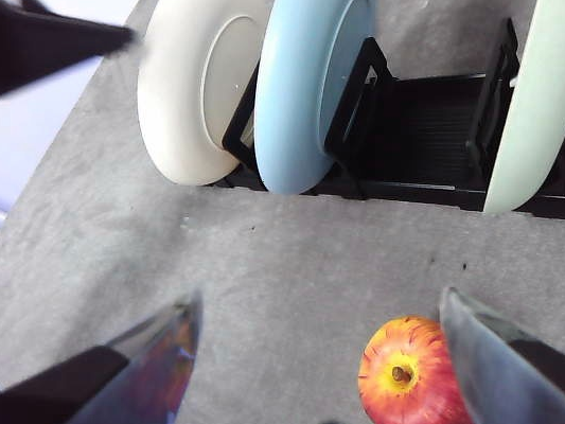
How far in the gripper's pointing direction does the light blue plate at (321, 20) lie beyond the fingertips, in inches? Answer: 7.4 in
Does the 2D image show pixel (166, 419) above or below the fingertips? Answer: below
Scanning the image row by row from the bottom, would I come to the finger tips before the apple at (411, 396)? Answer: no
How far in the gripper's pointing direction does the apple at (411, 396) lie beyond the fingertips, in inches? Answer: 3.4 in
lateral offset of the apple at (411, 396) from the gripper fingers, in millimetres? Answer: 47 mm to the right
